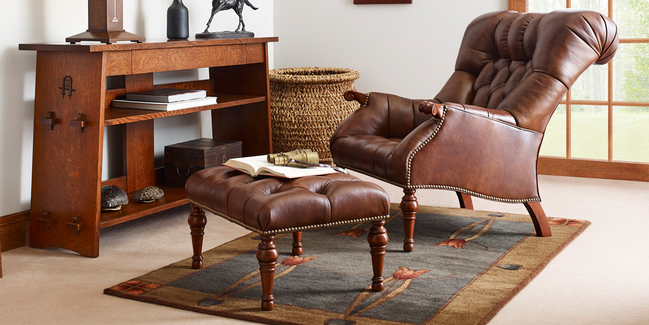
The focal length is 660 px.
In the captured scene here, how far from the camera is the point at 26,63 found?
109 inches

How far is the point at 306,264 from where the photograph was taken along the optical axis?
245 centimetres

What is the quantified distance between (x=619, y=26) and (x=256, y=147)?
7.38 ft

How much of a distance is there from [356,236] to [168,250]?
0.79 metres

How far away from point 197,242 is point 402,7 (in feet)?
8.68

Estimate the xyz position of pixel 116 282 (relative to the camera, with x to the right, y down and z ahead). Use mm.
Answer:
(-728, 420, 2305)

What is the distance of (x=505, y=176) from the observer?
271 cm

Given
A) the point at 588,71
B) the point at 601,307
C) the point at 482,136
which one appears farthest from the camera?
the point at 588,71

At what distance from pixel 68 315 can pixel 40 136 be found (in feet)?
3.27

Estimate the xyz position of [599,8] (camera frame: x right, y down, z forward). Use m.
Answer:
(1.63, -0.91, 3.90)

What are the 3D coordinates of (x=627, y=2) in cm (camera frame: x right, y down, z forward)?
(177, -93, 384)

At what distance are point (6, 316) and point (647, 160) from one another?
352 centimetres

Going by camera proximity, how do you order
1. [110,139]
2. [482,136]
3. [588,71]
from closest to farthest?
[482,136]
[110,139]
[588,71]

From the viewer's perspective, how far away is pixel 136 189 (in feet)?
10.6

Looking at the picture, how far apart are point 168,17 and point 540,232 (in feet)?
6.79

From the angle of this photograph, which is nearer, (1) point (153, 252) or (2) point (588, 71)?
(1) point (153, 252)

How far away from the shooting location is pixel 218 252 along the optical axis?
2613 millimetres

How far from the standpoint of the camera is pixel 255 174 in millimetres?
2232

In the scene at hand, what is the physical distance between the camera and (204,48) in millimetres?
3205

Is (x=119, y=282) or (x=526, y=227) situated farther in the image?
(x=526, y=227)

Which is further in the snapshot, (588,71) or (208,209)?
(588,71)

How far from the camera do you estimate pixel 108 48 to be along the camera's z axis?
8.46ft

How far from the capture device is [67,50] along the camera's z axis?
258 cm
